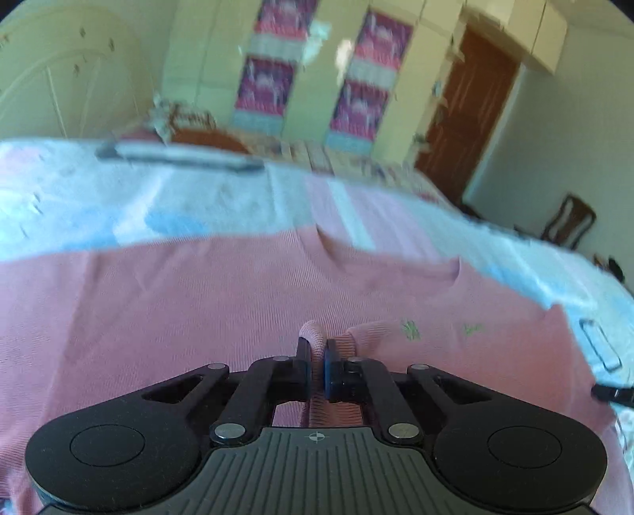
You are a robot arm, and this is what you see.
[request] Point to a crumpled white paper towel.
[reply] not in this picture
[request] For this image, determine the depth of the surface at (x=275, y=25). (in cm)
[reply] about 151.2 cm
[request] Answer this for the image: the surface at (x=536, y=398) closer to the camera than the surface at (x=189, y=87)? (yes/no)
[reply] yes
[request] Estimate depth: the neckline. (in cm)
[reply] about 27.8 cm
